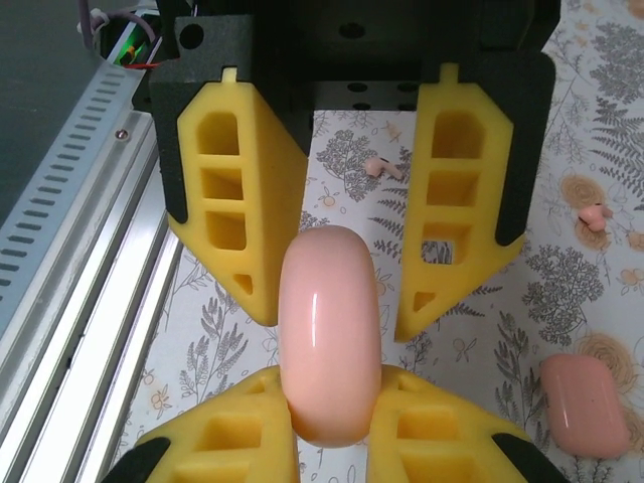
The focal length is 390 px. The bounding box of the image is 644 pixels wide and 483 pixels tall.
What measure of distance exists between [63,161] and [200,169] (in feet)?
0.95

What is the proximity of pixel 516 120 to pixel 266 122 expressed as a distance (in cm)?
5.7

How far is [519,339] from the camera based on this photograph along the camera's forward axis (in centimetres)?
27.4

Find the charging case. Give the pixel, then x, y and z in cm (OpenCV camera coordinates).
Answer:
(330, 332), at (0.1, 1.7, 7.5)

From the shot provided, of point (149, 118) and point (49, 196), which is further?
point (149, 118)

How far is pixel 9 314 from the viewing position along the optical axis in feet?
0.83

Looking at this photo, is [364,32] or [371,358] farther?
[364,32]

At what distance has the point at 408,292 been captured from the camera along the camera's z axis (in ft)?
0.30

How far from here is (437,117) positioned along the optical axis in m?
0.08

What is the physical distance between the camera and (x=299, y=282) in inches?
3.11

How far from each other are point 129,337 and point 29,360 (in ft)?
0.19

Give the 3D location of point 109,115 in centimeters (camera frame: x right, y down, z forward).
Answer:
(-18.9, -11.0, 34.0)

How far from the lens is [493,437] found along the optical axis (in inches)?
2.44

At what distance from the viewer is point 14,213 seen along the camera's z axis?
289 mm

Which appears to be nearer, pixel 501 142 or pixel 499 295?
pixel 501 142

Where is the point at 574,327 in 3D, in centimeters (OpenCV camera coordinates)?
(18.0, 6.3, 28.2)

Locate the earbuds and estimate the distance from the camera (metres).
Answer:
(382, 166), 0.327 metres

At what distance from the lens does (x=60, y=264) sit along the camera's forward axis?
27.4 cm

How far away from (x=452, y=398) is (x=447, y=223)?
0.04 m
